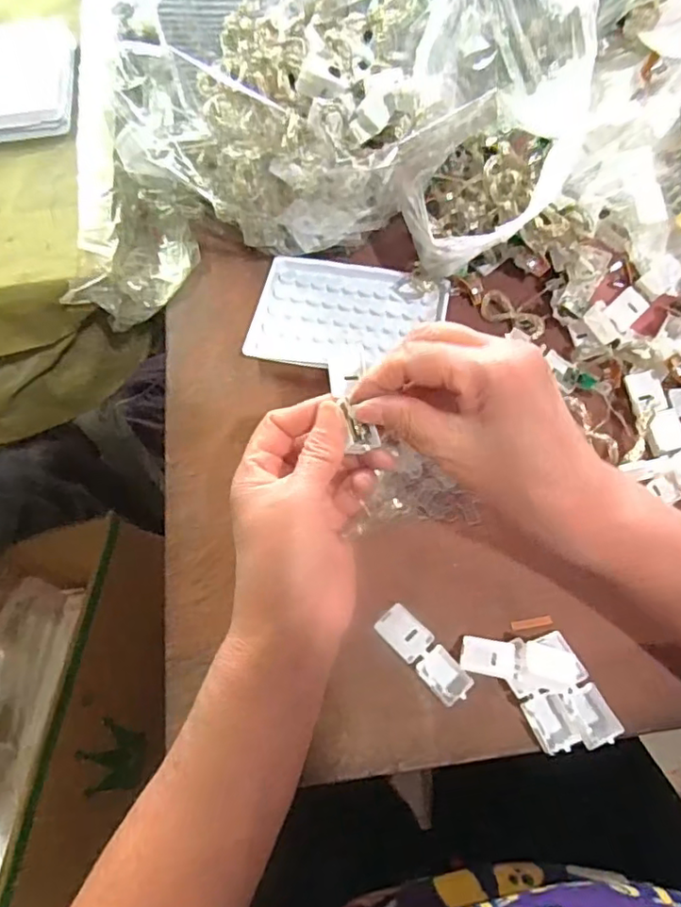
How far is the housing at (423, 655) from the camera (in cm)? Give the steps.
Edges: (384, 612), (464, 699)
Real size ≈ 6.2 cm
Size in the image = √((464 - 384)² + (699 - 612)²) = 118 px
Focal length ≈ 590 px
Depth = focal length · real size / size in the image = 590 · 6.2 / 118 = 31.0 cm
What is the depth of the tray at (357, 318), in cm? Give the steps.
Edges: (261, 293), (445, 318)
Real size ≈ 13.1 cm
Size in the image = √((445 - 261)² + (318 - 293)²) = 186 px
Depth = focal length · real size / size in the image = 590 · 13.1 / 186 = 41.6 cm
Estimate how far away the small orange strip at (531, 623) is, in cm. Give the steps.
Edges: (510, 628), (553, 620)
Real size ≈ 2.4 cm
Size in the image = √((553 - 510)² + (628 - 620)²) = 44 px
Depth = focal length · real size / size in the image = 590 · 2.4 / 44 = 32.2 cm
